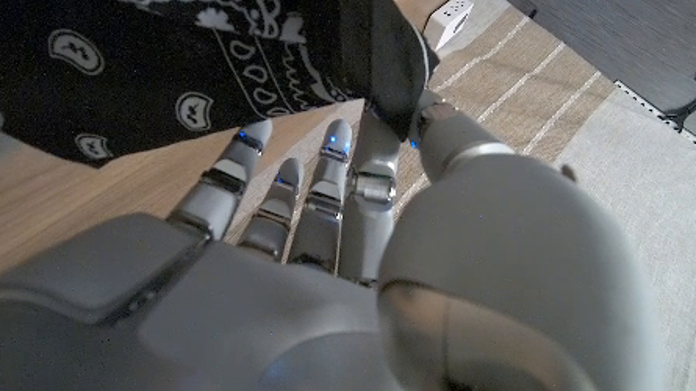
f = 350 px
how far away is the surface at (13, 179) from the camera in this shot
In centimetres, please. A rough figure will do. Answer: Looks like 26 cm.
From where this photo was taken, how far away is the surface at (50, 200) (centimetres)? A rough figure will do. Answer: Its depth is about 29 cm.
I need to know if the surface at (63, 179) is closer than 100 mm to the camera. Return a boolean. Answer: False
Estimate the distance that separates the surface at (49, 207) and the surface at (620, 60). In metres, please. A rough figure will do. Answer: Just about 2.32 m.
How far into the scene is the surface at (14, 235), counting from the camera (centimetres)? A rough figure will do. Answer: Roughly 29 cm.
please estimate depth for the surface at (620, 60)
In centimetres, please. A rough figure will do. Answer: That's 176 cm.
